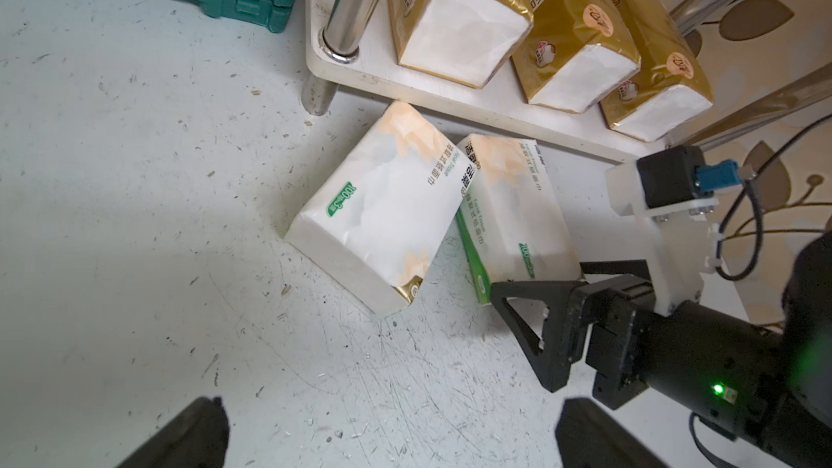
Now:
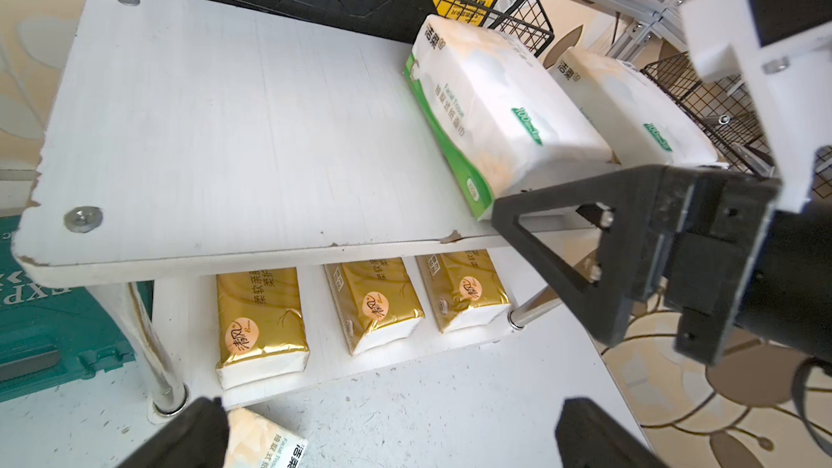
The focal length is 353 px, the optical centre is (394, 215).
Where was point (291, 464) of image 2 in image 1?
[464, 180]
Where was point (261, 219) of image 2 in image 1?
out of view
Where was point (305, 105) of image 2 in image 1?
out of view
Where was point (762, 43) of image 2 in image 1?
moved
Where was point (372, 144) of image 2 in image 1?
out of view
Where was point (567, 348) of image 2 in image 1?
hidden
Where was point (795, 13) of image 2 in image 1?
moved
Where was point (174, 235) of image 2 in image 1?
out of view
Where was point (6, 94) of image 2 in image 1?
out of view
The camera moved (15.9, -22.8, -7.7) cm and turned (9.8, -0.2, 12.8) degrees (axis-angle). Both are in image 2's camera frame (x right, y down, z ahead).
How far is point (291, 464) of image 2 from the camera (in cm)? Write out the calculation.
In image 1: (464, 180)
Lens distortion: small, but non-square pixels can throw off triangulation
Estimated depth ≈ 35.9 cm
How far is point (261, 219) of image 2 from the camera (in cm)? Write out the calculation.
In image 1: out of view, so can't triangulate
Estimated depth ≈ 16.7 cm
